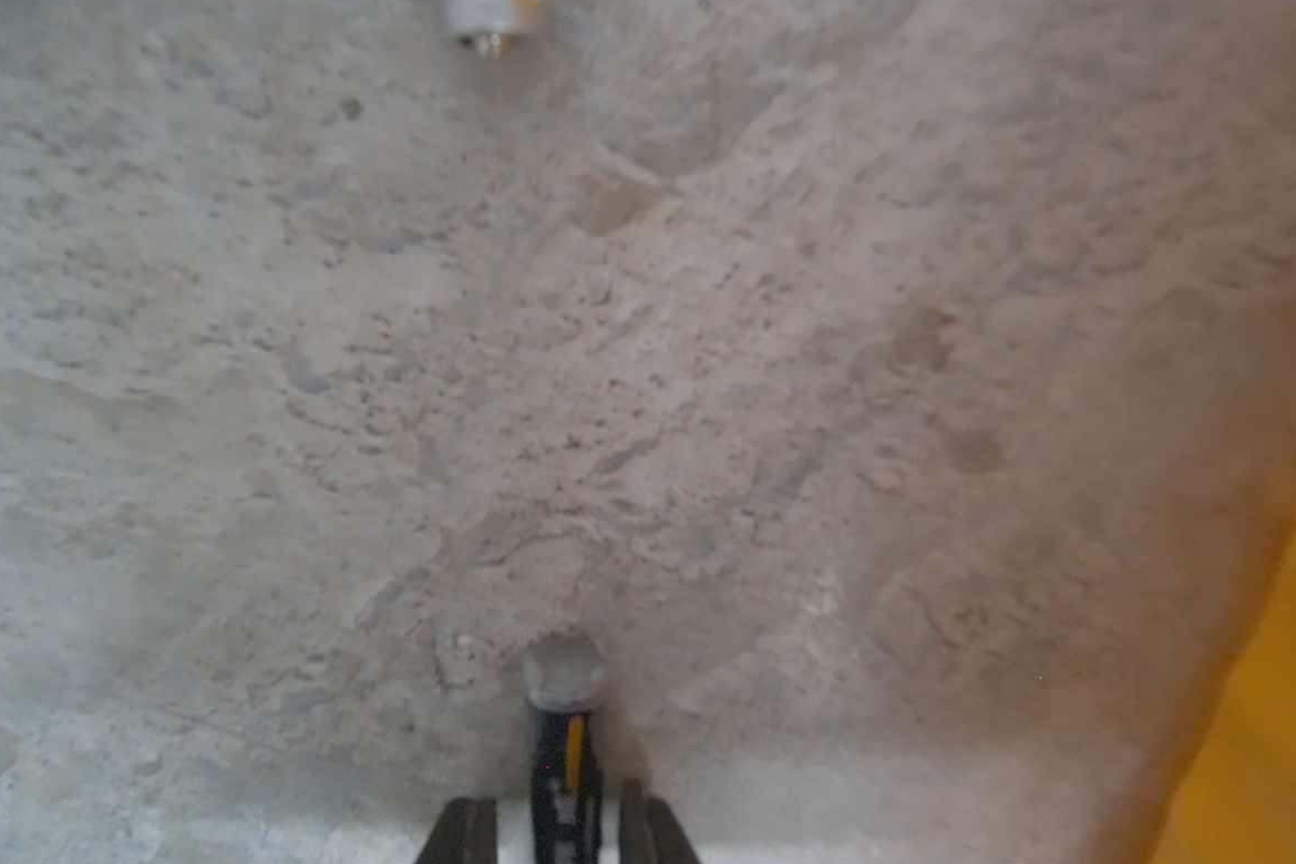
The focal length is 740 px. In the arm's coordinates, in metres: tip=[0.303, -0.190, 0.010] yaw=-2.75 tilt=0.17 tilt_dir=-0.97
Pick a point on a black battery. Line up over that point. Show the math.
Black battery: pixel (563, 741)
Where the gripper would land: (565, 816)
Error right in the image ≈ 0.000 m
Error up in the image ≈ 0.015 m
Image right, in the arm's axes = (cos(yaw), sin(yaw)) = (cos(-2.75), sin(-2.75)) = (-0.924, -0.382)
Image up, in the arm's axes = (-sin(yaw), cos(yaw)) = (0.382, -0.924)
Move = error right × image right + error up × image up = 0.000 × (-0.924, -0.382) + 0.015 × (0.382, -0.924) = (0.006, -0.014) m
Target = tip + move = (0.303, -0.190) + (0.006, -0.014) = (0.309, -0.204) m
Length of the move = √(0.006² + (-0.014)²) = 0.015 m
Lined up before the move (within 0.02 m)? 0.015 < 0.02, so yes
